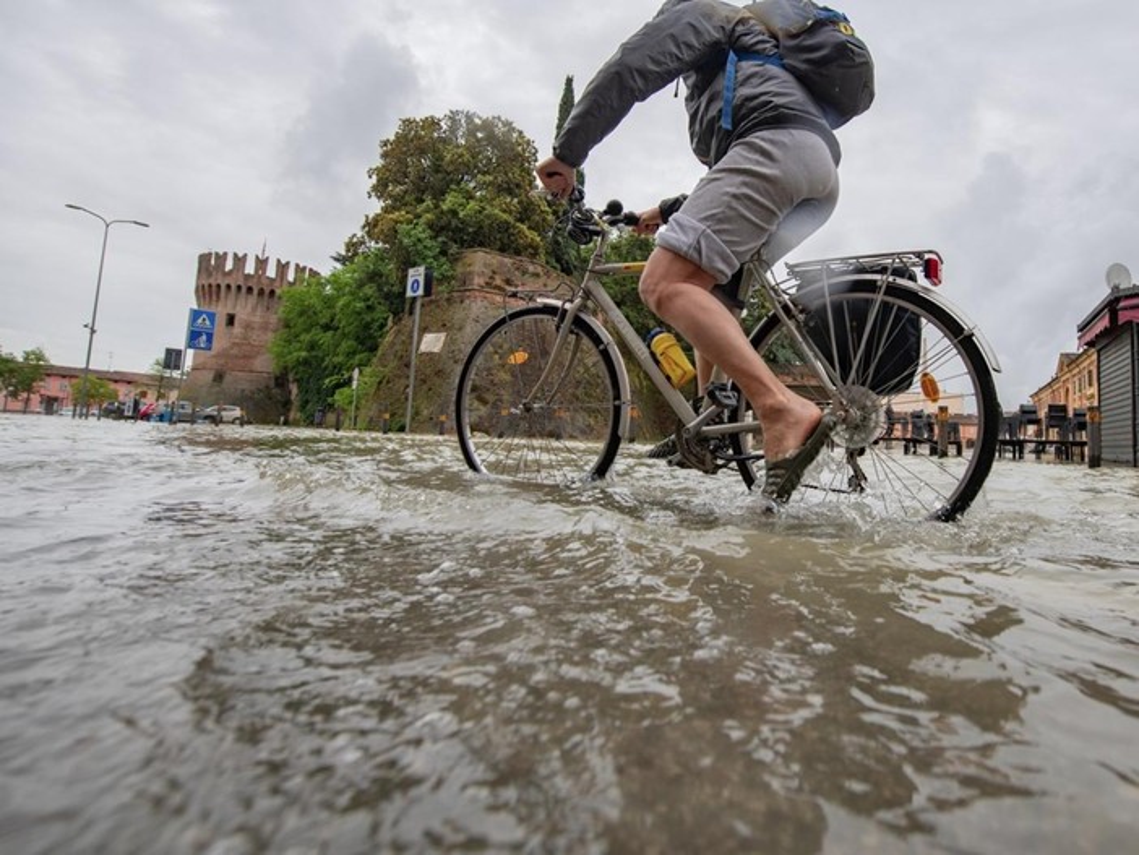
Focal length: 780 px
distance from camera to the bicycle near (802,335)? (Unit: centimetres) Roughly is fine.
About 246 cm
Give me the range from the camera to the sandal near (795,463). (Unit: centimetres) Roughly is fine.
About 203 cm
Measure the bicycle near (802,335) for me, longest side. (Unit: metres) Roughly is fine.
About 1.75 m
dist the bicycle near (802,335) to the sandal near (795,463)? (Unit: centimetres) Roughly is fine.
About 60 cm
